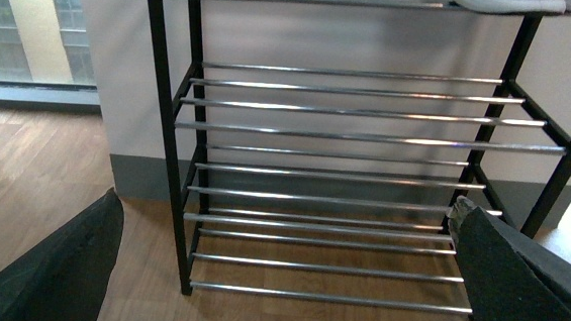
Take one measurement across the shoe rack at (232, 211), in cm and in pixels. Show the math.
True size ~ 43.2 cm
Edge pixels: (158, 99), (562, 129)
Size in the image = sqrt((562 - 158)**2 + (129 - 99)**2) = 405 px
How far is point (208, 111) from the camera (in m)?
0.705
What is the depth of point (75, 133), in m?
1.085
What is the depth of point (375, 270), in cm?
71.0
